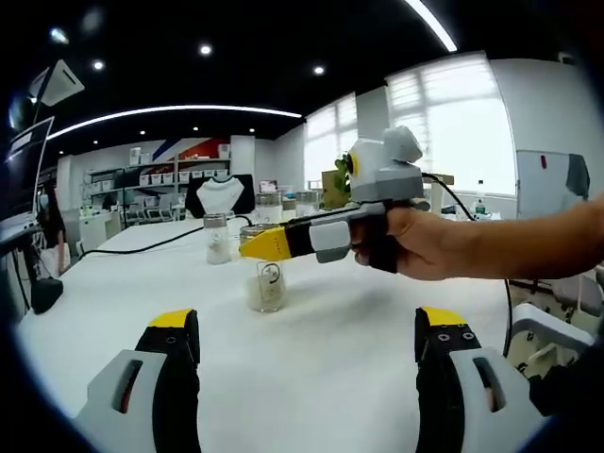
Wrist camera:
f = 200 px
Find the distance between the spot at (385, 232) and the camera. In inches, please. 6.2 inches
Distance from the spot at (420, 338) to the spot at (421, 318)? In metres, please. 0.016 metres
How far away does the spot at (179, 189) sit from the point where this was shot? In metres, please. 4.028 metres
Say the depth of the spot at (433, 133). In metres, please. 1.907 metres
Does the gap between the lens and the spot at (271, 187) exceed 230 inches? No
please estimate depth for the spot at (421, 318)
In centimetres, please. 9.1 centimetres
